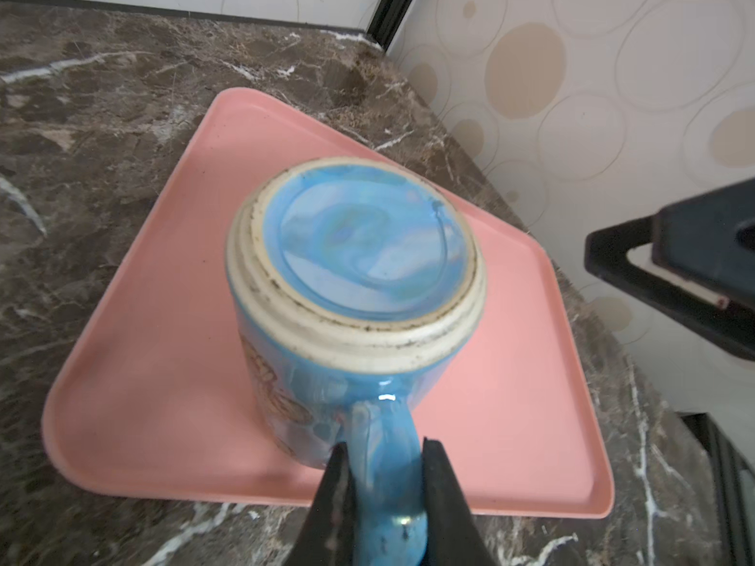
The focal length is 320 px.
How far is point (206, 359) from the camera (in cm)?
17.2
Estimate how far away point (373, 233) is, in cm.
10.2
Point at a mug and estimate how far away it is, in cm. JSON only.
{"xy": [356, 271], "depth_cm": 9.2}
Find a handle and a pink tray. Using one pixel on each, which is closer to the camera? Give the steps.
Handle: at (385, 456), depth ≈ 7.9 cm
Pink tray: at (154, 428), depth ≈ 14.8 cm
Compare the depths: 7.9 < 14.8
Closer to the camera: handle
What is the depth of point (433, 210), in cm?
11.3
